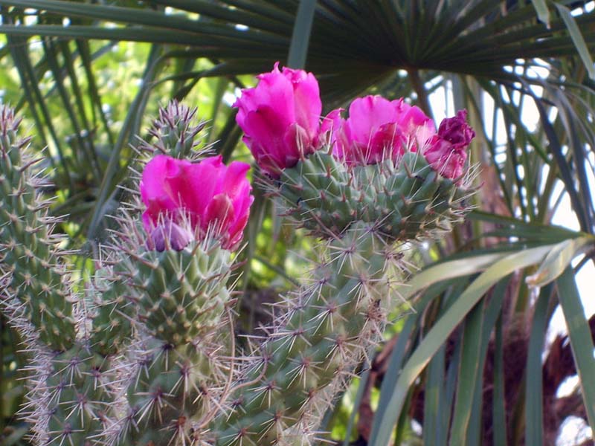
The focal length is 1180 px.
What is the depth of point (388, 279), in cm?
53.9
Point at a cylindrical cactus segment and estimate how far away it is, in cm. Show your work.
Position in the image: (370, 196)
Endpoints: (274, 190), (459, 201)
Size in pixels = √((459 - 274)² + (201 - 190)²) = 185 px
Physical size ≈ 8.5 cm
Depth = focal length · physical size / size in pixels = 1180 · 8.5 / 185 = 54.2 cm
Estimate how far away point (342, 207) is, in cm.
54.5
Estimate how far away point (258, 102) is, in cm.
52.5
